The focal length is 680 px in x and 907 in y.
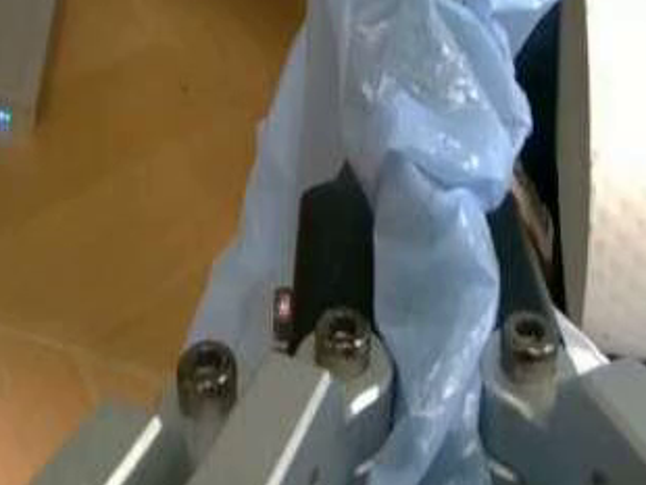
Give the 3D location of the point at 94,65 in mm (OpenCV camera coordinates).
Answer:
(-337, -197, 1008)

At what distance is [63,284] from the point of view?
895mm

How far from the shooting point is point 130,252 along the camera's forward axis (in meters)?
0.942

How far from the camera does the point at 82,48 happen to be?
1007 mm

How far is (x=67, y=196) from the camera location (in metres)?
0.931

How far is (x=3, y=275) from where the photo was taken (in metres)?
0.869

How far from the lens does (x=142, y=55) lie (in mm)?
1047

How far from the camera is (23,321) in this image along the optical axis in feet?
2.831

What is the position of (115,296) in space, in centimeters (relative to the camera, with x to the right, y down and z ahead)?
(-27.3, 5.3, 91.7)

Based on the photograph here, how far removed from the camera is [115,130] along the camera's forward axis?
98.9 centimetres

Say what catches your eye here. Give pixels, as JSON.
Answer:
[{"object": "bag", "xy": [453, 80]}]
